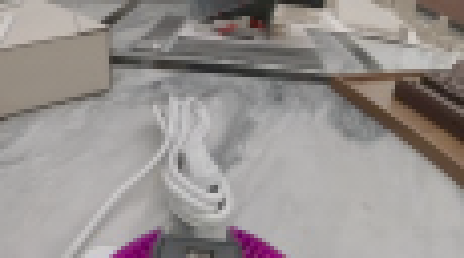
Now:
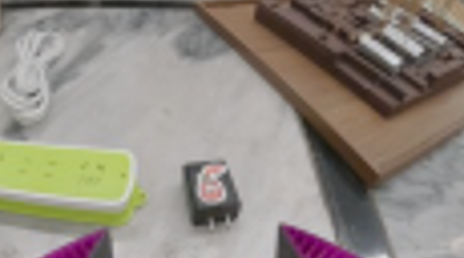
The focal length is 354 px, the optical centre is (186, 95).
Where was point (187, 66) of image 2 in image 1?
[357, 150]
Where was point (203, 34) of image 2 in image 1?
[352, 112]
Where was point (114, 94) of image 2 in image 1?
[299, 186]
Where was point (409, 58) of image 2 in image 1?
out of view
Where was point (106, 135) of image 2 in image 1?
[315, 240]
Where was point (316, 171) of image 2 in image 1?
out of view
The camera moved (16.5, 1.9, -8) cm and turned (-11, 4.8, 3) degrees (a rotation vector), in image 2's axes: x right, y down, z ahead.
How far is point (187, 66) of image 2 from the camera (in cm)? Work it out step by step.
Match in image 1: (357, 150)
Lens distortion: too large to triangulate
Depth by eye: about 46.7 cm
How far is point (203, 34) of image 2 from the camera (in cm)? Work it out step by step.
Match in image 1: (352, 112)
Lens distortion: too large to triangulate
Depth by eye: about 54.9 cm
